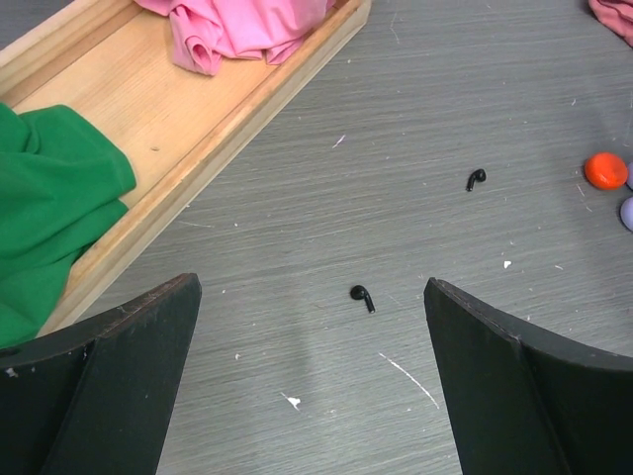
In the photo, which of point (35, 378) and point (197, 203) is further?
point (197, 203)

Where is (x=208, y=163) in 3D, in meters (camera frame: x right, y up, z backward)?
(-0.111, 0.077, -0.395)

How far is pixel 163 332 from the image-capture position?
4.52 inches

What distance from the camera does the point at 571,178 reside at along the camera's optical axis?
0.49 metres

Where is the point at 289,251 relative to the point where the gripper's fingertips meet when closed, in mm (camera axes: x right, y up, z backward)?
(-27, 3, -263)

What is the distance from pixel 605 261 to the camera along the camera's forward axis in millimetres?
455

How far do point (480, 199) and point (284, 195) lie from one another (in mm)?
233

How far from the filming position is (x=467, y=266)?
16.99 inches

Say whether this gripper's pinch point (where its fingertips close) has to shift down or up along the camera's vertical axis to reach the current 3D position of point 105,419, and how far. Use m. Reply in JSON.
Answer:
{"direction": "down", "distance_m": 0.022}

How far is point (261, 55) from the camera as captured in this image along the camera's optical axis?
0.47 m

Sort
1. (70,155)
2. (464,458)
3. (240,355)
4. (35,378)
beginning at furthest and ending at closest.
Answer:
(70,155)
(240,355)
(464,458)
(35,378)

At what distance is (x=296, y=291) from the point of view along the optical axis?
0.40 metres

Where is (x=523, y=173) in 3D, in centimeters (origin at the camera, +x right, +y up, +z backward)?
(25.8, 8.2, -48.0)

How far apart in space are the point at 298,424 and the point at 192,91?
38.2 cm

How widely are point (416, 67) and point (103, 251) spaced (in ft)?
1.43

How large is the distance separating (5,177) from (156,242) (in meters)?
0.14

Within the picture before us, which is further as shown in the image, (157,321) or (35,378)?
(157,321)

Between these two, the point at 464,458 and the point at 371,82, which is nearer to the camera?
the point at 464,458

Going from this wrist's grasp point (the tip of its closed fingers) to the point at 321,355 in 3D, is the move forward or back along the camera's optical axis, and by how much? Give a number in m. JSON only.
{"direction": "forward", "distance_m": 0.234}

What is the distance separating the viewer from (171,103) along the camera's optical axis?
0.45 meters

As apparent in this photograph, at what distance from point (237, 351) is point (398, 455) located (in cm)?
18.1

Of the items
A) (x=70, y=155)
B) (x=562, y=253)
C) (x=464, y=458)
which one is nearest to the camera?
(x=464, y=458)

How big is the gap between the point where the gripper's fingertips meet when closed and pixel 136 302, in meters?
0.06

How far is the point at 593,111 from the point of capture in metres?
0.53

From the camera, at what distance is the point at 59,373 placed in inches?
2.70

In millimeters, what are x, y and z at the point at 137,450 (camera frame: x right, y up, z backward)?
(-46, -55, -99)
